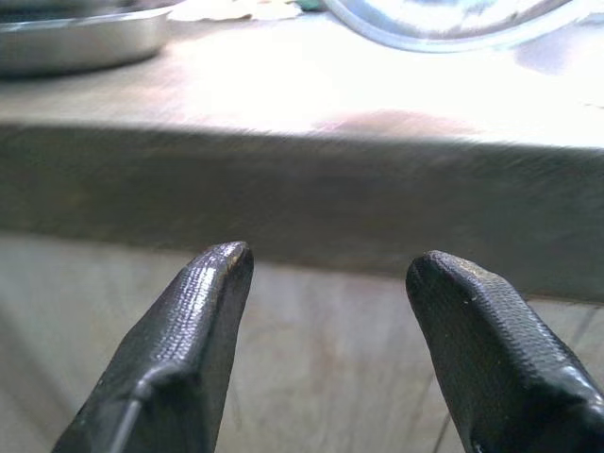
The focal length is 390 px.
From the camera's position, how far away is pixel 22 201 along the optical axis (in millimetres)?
225

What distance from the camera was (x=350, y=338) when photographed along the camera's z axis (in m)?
0.27

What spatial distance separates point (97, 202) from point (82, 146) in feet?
0.11

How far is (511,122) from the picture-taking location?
0.552ft

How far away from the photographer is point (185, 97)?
214mm

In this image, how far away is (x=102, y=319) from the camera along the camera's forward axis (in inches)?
13.09

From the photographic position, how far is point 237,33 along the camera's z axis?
0.41m

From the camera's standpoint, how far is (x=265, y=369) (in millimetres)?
324

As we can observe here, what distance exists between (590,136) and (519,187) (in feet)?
0.11

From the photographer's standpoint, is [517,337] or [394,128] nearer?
[517,337]

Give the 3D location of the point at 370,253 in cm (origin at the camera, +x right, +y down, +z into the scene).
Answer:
(3.3, 1.3, 19.2)

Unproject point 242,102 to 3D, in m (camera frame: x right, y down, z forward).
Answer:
(-0.033, -0.066, 0.202)

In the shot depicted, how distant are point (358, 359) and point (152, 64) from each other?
0.27 meters

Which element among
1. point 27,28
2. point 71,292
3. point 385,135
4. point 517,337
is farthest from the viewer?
point 71,292

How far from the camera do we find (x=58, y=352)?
1.294ft

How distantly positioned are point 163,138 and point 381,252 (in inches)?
4.62

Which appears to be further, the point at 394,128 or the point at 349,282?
the point at 349,282

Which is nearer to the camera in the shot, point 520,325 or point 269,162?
point 520,325

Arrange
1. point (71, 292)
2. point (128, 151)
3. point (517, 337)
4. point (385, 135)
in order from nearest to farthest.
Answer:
point (517, 337)
point (385, 135)
point (128, 151)
point (71, 292)

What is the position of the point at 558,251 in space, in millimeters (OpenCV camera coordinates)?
(112, 10, 169)

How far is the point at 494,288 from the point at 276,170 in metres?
0.12

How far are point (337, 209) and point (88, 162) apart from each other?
130 millimetres

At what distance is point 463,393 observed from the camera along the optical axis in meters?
0.07
